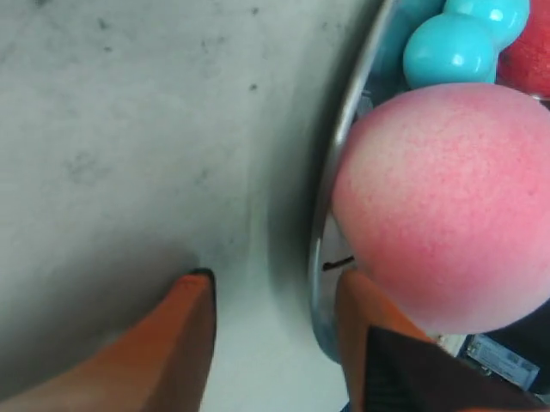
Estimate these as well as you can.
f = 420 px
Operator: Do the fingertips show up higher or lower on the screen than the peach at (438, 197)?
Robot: lower
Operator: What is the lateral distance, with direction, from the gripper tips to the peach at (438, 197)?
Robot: right: 4.0 centimetres
